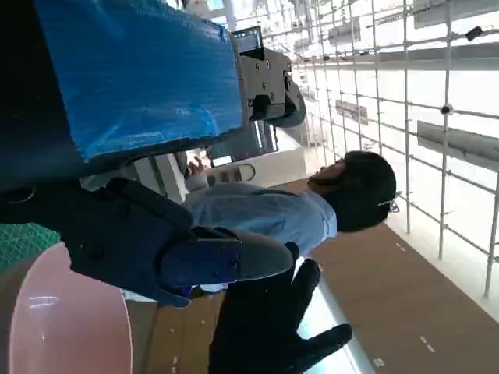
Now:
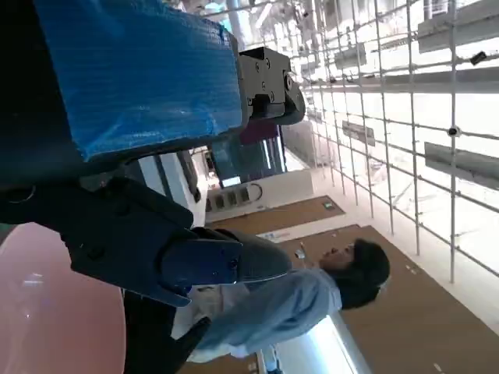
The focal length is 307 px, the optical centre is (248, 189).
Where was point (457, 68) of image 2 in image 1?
[452, 44]
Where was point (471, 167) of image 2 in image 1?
[462, 146]
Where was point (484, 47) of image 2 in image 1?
[480, 21]
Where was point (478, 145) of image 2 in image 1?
[470, 123]
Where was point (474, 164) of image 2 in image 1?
[465, 143]
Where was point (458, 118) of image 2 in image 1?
[451, 95]
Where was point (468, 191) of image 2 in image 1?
[459, 169]
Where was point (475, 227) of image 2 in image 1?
[464, 206]
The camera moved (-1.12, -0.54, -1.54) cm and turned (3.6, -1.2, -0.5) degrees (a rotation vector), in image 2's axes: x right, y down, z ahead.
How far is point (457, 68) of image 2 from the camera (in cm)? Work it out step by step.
In image 1: (452, 44)
Lens distortion: small
Corrected for the turn = (452, 44) rotated by (-3.6, 1.2, 0.5) degrees = (457, 67)
Shift in y = 67 - 68 = -1 px, too small to triangulate
Depth: about 255.0 cm
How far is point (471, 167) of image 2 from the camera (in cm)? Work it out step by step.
In image 1: (462, 146)
Lens distortion: small
Corrected for the turn = (462, 146) rotated by (-3.6, 1.2, 0.5) degrees = (471, 167)
Shift in x = 471 - 471 = 0 px, too small to triangulate
Depth: about 265.4 cm
